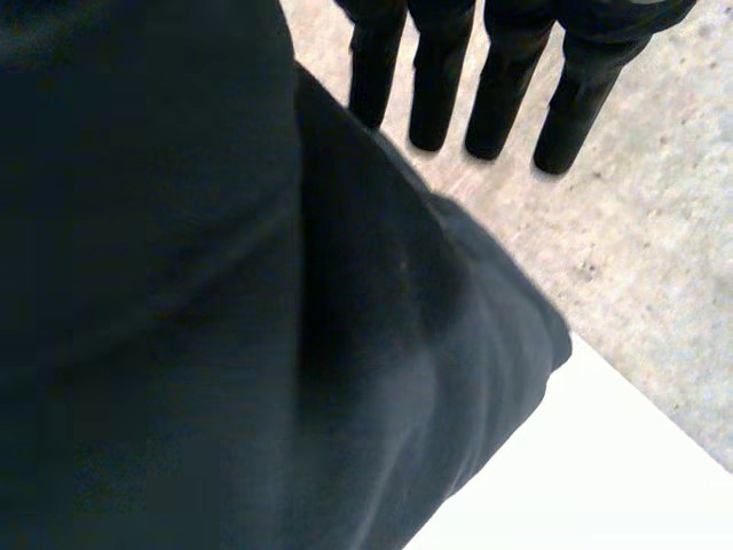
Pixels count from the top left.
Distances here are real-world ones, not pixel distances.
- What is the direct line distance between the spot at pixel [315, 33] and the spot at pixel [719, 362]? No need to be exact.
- Somewhere around 728 mm.
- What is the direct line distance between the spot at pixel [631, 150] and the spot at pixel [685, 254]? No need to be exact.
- Somewhere around 141 mm.
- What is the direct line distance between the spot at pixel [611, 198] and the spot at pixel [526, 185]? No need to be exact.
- Somewhere around 105 mm.
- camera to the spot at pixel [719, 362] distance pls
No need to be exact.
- That's 529 mm.
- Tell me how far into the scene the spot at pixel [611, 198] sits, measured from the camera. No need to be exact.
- The depth is 565 mm.
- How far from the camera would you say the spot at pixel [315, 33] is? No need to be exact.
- Close to 726 mm.
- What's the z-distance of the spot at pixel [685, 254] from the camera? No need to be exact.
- The camera is 535 mm from the spot at pixel [685, 254].
